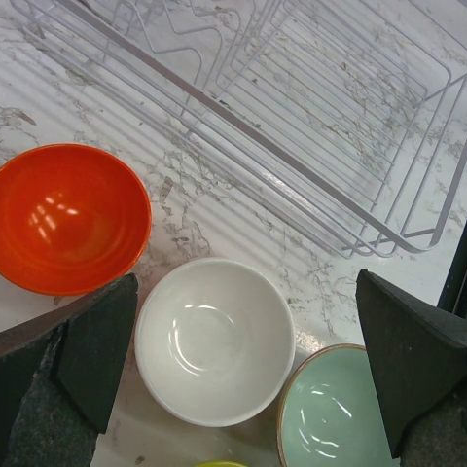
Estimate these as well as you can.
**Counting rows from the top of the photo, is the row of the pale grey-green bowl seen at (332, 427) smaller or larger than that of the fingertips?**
Larger

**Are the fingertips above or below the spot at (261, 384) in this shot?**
Above

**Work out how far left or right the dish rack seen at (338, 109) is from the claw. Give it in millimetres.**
Right by 105 mm

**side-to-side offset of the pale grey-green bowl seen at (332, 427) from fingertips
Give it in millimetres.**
Right by 68 mm

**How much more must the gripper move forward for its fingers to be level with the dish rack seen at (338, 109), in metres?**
0.32 m

